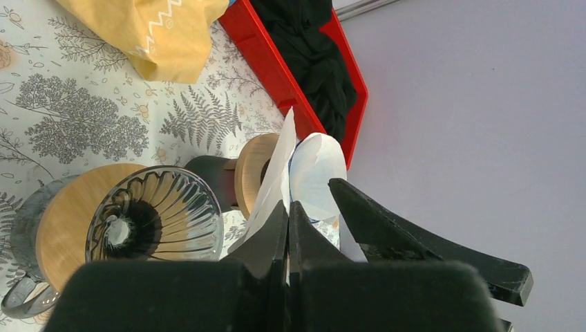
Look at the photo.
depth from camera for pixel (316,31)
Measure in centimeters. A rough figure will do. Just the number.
68

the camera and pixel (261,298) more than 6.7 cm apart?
No

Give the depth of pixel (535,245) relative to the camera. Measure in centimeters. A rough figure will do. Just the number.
64

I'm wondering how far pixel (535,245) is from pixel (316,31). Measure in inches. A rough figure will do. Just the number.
27

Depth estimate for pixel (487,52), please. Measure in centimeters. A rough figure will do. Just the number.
69

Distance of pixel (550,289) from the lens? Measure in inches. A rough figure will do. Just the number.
25

